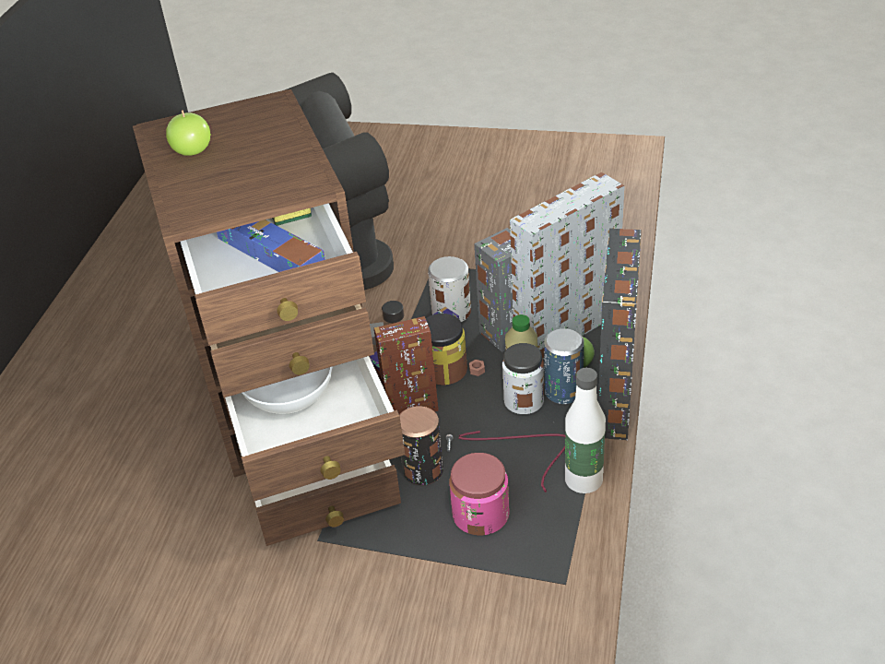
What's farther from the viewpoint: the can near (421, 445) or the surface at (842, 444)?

The surface at (842, 444)

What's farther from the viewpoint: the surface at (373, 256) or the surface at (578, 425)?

The surface at (373, 256)

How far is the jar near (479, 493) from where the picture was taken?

161cm

